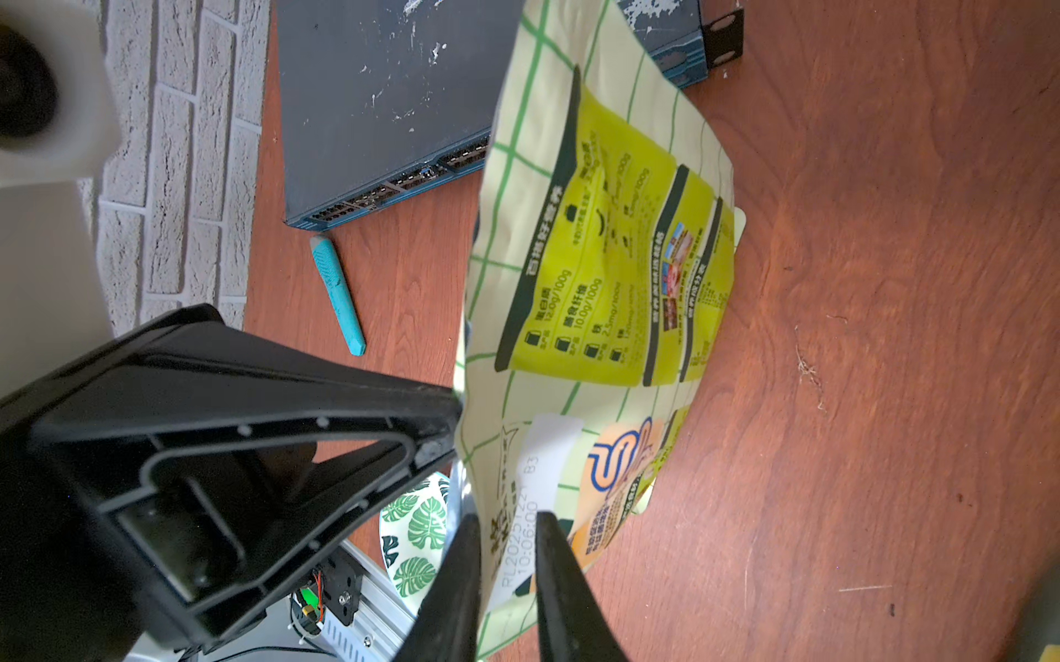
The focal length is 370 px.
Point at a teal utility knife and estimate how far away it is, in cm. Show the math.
Pixel: (326, 258)
Endpoints: (316, 235), (363, 353)
Apparent size = √((363 - 316)² + (353 - 235)²) = 127 px
Actual size ≈ 15.4 cm
Depth = focal length × actual size / apparent size = 370 × 15.4 / 127 = 44.9 cm
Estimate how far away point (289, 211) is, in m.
0.441
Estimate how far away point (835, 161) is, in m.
0.215
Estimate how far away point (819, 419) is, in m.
0.218
